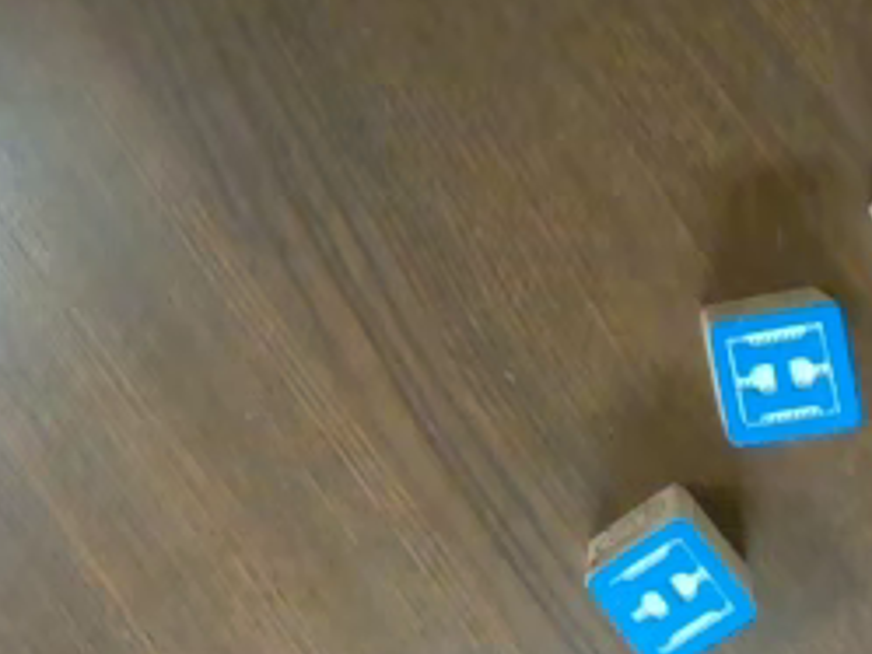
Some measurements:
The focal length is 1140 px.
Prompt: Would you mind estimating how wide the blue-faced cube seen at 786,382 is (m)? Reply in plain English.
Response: The estimated width of the blue-faced cube seen at 786,382 is 0.031 meters.

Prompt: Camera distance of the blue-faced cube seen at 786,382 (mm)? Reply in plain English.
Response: Measured from the camera, the blue-faced cube seen at 786,382 is 263 millimeters away.

